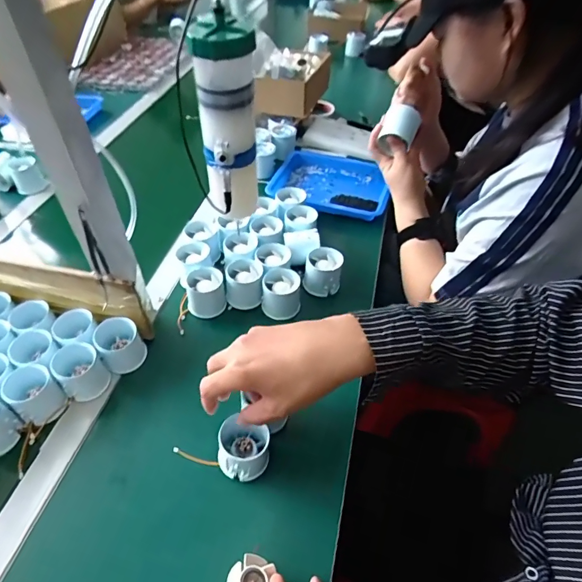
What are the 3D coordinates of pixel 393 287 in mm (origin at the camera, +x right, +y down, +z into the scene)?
(214, -4, 868)

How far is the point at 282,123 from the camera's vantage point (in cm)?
89.0

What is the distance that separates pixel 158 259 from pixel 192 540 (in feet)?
3.341

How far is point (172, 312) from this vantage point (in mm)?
577

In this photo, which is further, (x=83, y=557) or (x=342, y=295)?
(x=342, y=295)

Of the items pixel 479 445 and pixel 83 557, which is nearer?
pixel 83 557

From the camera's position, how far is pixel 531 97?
0.567 meters

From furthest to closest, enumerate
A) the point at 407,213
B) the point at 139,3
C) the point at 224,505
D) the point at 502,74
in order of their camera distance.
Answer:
1. the point at 139,3
2. the point at 407,213
3. the point at 502,74
4. the point at 224,505

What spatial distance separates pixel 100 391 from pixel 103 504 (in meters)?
0.141

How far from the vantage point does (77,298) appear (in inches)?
20.01

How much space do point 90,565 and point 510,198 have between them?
60.2 centimetres

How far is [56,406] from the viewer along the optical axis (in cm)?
45.8

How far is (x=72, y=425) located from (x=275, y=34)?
8.267 feet

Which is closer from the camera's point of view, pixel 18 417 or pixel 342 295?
pixel 18 417

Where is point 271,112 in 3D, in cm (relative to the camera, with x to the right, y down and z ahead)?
(-4.6, -38.4, 90.3)

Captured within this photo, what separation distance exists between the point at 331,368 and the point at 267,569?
7.61 inches

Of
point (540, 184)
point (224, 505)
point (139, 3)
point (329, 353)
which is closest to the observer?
point (329, 353)

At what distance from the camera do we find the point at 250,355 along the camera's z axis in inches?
13.49

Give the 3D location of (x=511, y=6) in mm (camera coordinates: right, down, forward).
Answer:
(236, -305, 476)

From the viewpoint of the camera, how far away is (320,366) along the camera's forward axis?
33.3 cm

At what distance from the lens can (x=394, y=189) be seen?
68.1cm

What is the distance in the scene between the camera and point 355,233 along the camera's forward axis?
758 mm

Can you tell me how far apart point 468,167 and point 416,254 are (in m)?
0.142
